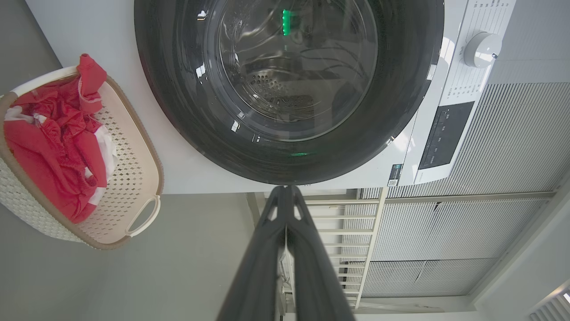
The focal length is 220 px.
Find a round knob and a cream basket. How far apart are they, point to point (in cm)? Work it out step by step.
Round knob: at (482, 48), depth ≈ 34.4 cm
Cream basket: at (133, 155), depth ≈ 48.9 cm
Difference across the image ≈ 70.2 cm
Depth difference = 48.9 - 34.4 = 14.5 cm
Straight-line distance = √(difference across the image² + depth difference²) = √(70.2² + 14.5²) = 71.7 cm
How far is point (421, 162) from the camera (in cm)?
50.0
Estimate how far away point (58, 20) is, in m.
0.35
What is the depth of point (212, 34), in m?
0.38
